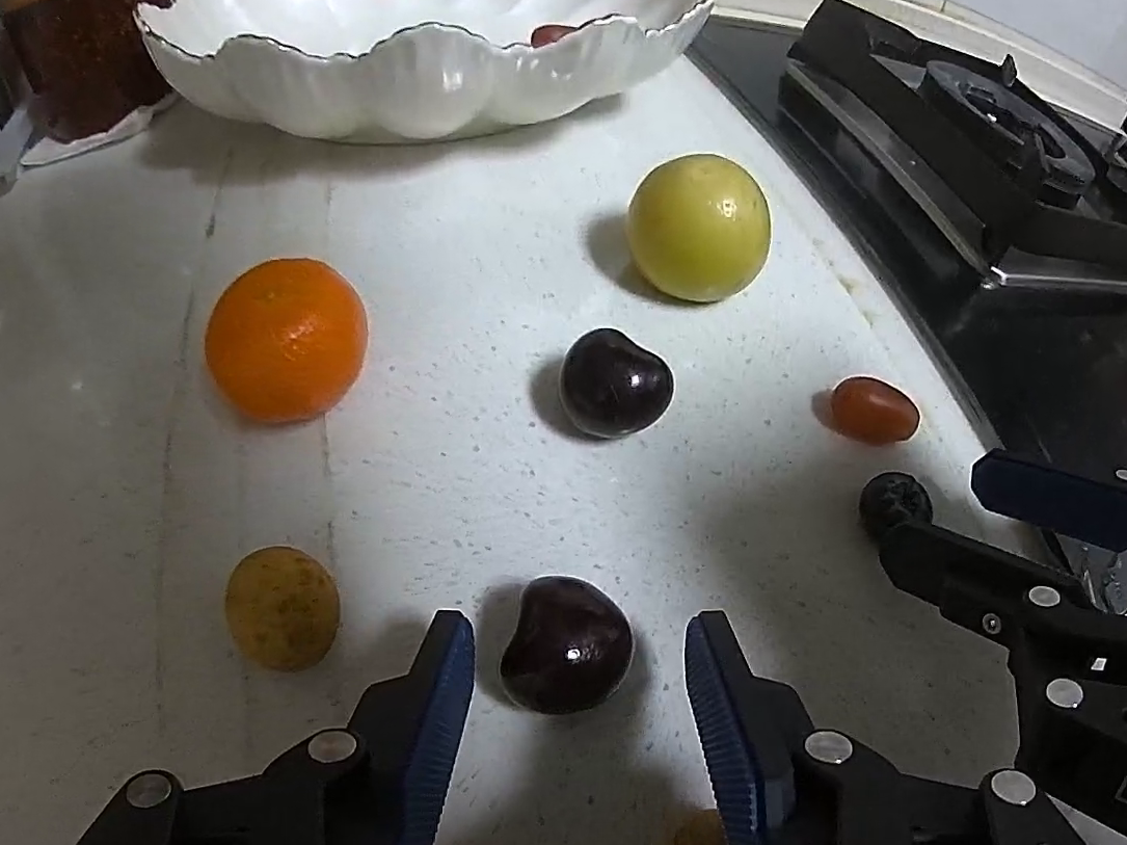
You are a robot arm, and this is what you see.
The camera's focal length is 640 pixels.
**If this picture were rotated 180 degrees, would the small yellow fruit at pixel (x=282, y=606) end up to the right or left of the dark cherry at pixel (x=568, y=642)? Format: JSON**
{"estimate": "right"}

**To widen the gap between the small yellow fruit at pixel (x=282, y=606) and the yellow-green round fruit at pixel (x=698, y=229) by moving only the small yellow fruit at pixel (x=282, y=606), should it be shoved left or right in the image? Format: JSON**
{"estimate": "left"}

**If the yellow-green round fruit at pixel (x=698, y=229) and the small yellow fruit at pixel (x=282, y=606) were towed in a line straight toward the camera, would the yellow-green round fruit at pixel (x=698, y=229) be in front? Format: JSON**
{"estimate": "no"}

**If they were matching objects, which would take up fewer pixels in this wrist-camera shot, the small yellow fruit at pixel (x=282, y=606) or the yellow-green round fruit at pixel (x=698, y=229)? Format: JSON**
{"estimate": "the yellow-green round fruit"}

